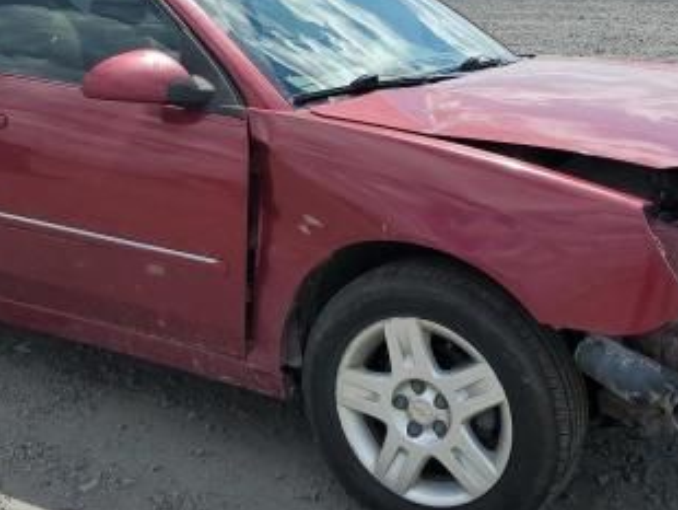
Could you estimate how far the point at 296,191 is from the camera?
364 cm

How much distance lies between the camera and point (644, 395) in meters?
3.28

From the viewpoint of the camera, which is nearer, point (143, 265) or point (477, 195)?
point (477, 195)

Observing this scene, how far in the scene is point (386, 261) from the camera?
3.67m

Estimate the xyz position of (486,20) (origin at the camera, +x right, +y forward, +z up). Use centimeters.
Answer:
(213, 1807, 338)

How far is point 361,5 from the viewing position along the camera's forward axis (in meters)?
4.52

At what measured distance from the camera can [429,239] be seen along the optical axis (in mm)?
3392

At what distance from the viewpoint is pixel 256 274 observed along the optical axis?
149 inches

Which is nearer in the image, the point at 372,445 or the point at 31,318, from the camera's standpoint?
the point at 372,445

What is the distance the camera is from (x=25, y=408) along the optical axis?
448cm

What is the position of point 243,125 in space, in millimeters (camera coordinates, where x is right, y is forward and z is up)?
(-284, 3709, 385)

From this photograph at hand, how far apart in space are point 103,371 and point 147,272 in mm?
978

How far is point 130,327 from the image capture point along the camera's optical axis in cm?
411

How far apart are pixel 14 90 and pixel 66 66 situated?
0.69ft

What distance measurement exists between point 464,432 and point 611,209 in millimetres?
760

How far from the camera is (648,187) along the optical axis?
11.3 feet

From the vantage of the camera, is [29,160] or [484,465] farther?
[29,160]

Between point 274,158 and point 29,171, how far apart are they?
98 centimetres

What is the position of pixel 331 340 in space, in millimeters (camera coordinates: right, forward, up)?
(-23, 3635, -245)

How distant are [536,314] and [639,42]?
11940 mm

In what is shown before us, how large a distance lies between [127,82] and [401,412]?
1254 millimetres
